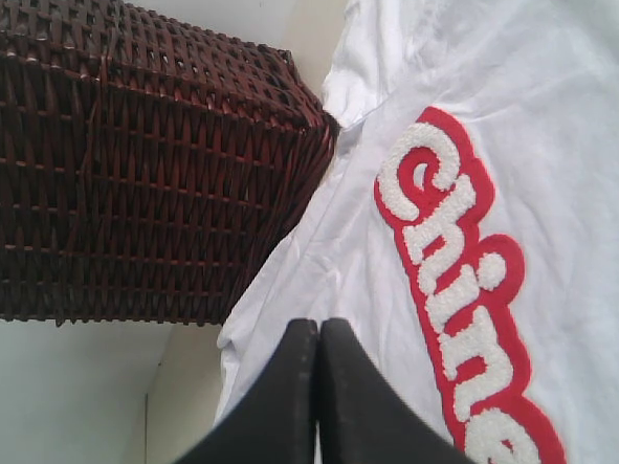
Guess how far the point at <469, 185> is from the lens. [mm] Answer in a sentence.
By my estimate, the point at <469, 185> is 298 mm from the camera.
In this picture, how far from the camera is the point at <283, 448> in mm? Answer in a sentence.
The estimated depth of the point at <283, 448> from the camera is 69 mm.
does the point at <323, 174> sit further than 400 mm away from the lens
yes
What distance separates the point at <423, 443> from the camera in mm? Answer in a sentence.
Relative to the camera, the point at <423, 443> sits at a depth of 71 mm.
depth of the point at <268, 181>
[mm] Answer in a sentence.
The camera's distance to the point at <268, 181> comes out to 488 mm.
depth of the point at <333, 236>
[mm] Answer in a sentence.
The point at <333, 236> sits 429 mm from the camera.
